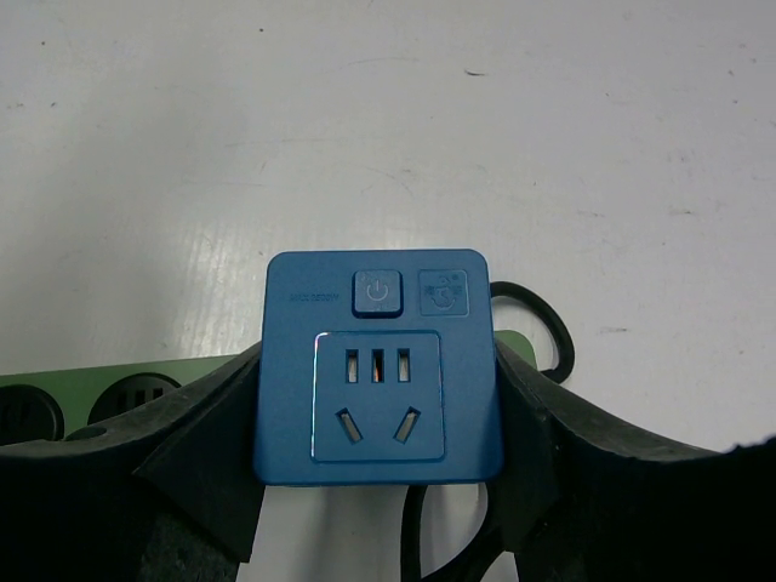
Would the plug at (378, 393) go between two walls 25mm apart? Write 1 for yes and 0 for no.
0
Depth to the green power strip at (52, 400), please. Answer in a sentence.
Seen from the camera, the green power strip at (52, 400) lies at a depth of 16.4cm.
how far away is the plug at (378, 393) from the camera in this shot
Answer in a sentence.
The plug at (378, 393) has a depth from the camera of 10.9cm.
